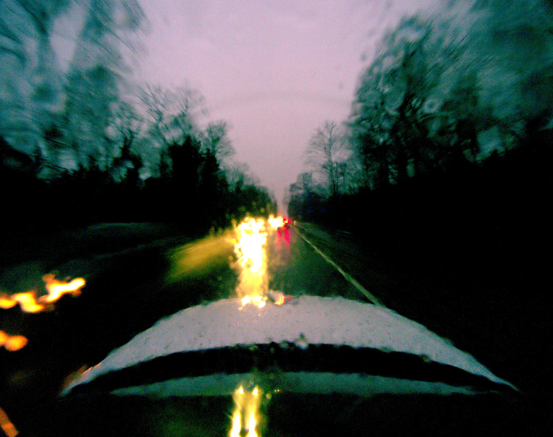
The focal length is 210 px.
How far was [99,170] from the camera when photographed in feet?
60.0

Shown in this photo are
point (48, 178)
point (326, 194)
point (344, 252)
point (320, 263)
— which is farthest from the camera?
point (326, 194)

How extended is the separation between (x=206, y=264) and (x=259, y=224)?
17747mm

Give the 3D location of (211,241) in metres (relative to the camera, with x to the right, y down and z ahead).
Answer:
(-5.69, 1.93, 17.10)

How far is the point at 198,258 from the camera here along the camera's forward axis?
7.17 m

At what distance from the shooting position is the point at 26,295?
10.4ft

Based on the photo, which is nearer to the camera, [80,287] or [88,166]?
[80,287]

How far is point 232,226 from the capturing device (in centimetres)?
4114

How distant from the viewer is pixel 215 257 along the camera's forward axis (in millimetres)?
8301

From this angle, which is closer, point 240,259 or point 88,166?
point 240,259

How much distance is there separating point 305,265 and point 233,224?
4329 centimetres

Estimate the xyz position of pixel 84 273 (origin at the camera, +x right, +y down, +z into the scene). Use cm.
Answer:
(-322, 91, 340)

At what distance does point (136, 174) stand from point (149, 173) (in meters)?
11.7

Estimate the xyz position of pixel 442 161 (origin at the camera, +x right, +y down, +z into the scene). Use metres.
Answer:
(10.63, -3.59, 13.54)

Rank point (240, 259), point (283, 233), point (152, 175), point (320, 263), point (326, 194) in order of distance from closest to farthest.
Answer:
point (320, 263)
point (240, 259)
point (152, 175)
point (283, 233)
point (326, 194)

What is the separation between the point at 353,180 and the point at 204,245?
18442mm

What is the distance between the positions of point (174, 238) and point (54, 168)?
55.0 ft

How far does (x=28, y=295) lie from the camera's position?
316cm

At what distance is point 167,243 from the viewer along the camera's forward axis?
5328mm

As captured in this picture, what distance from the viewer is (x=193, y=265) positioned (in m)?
6.68

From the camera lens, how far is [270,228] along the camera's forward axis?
1133 inches

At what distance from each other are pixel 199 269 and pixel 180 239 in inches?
44.7

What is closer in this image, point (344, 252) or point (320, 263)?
point (320, 263)
